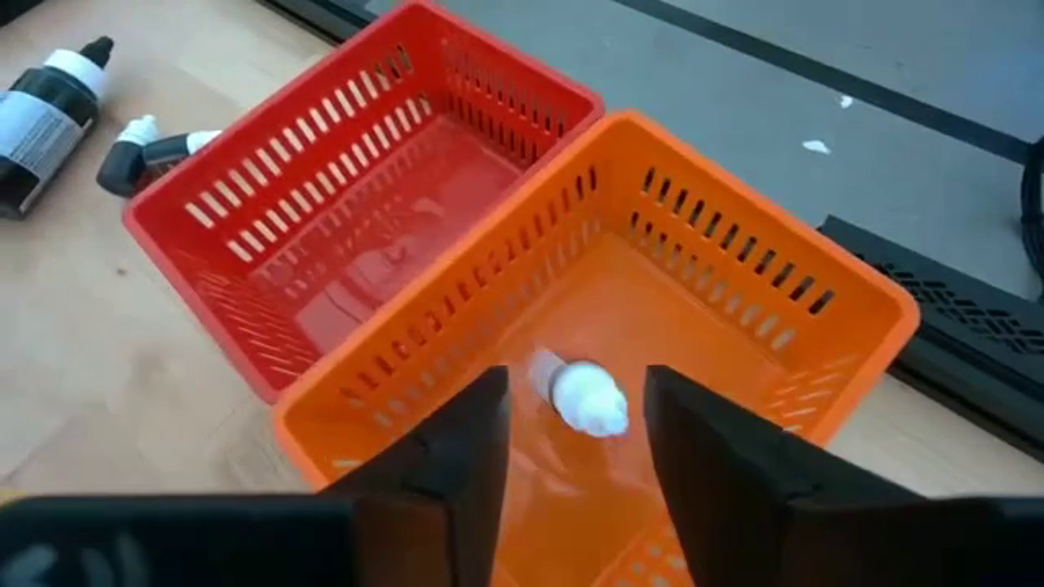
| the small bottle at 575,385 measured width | 21 millimetres |
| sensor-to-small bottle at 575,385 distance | 174 millimetres |
